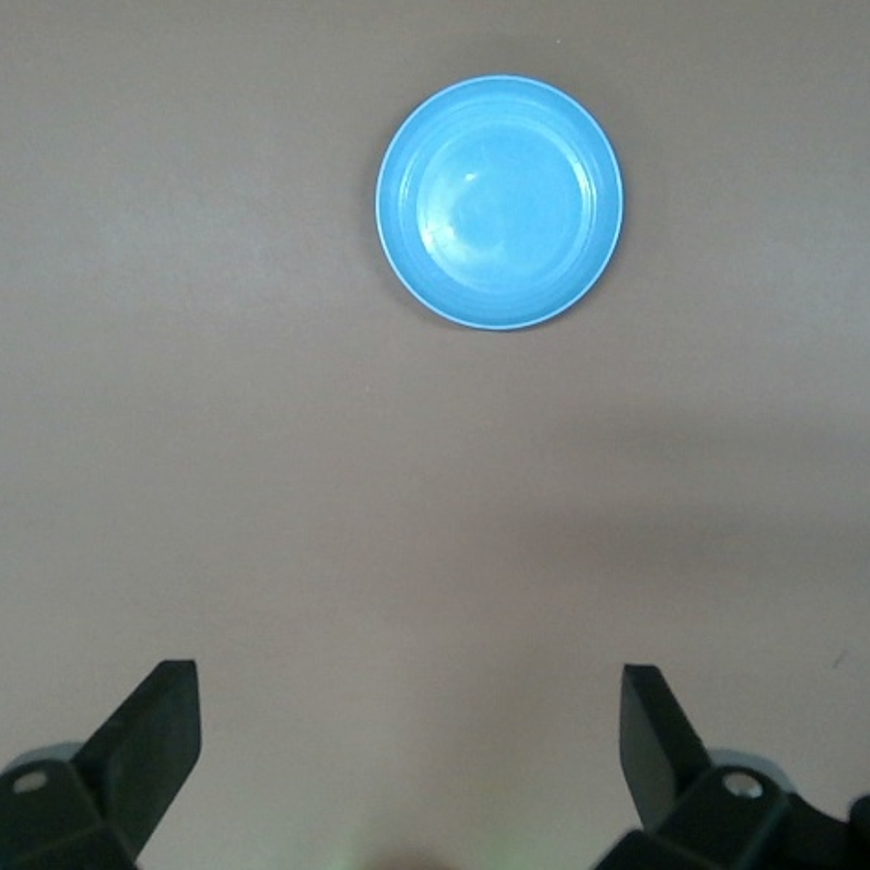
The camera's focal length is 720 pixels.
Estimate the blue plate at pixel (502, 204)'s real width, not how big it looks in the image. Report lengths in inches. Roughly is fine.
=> About 8 in
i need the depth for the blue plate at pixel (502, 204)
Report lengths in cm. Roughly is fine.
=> About 60 cm
